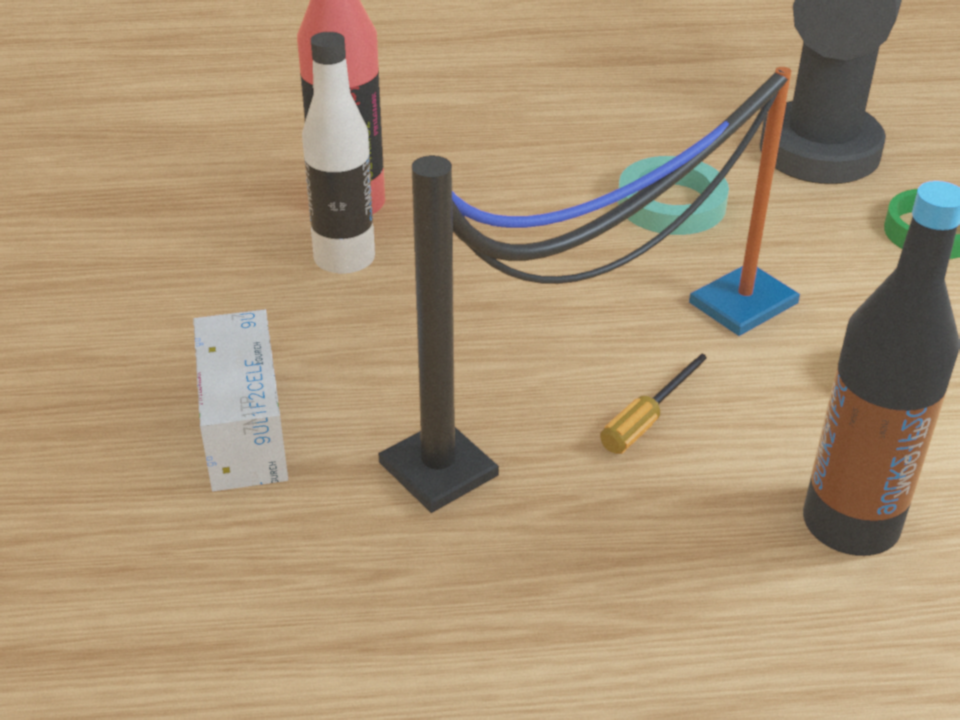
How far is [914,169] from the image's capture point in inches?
55.42

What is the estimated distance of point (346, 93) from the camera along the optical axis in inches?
45.63

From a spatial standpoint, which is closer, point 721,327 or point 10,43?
point 721,327

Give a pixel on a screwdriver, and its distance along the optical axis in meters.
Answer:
[641, 413], 1.073 meters

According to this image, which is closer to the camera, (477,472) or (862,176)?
(477,472)

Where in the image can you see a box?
[238, 401]

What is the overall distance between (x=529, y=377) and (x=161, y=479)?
0.33m

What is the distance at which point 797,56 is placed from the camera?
1.60 metres

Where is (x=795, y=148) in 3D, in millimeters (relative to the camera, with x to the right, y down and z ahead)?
(333, -223, 1373)

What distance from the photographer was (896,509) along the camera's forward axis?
961mm

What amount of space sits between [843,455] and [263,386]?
443 millimetres

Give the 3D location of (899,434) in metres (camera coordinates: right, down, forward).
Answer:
(0.292, 0.052, 0.906)

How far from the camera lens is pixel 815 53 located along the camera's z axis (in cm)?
132.8

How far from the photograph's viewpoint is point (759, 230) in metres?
1.16

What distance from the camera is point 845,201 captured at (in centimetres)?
135.9

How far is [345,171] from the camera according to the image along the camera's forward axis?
118.7 centimetres

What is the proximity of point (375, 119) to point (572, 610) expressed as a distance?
1.831 feet

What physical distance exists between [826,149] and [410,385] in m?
0.54

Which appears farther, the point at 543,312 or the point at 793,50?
the point at 793,50
